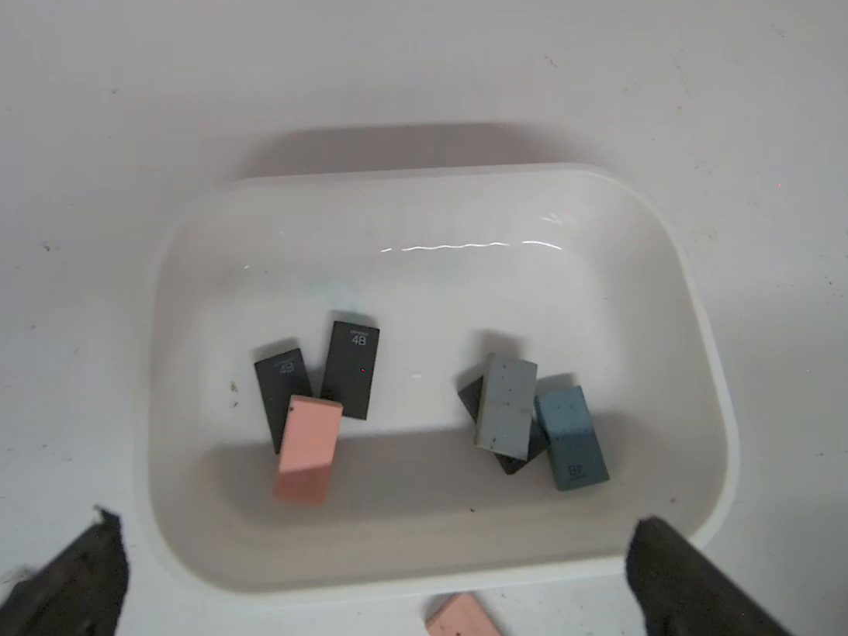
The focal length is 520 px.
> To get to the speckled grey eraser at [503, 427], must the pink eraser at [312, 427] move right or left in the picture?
right
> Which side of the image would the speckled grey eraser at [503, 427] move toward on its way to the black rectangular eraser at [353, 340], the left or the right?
left
